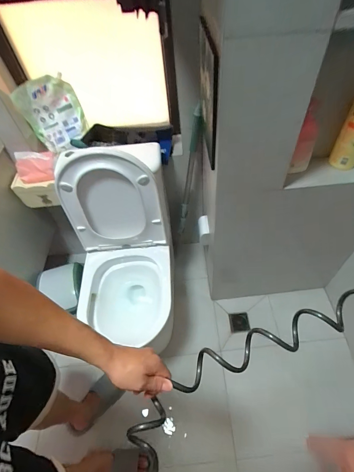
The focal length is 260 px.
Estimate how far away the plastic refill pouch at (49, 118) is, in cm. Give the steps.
Edges: (22, 83), (69, 147)
True size ~ 32.1 cm
Size in the image = sqrt((69 - 22)**2 + (147 - 83)**2) = 79 px
Distance from the camera = focal length * true size / size in the image = 260 * 32.1 / 79 = 105.6 cm
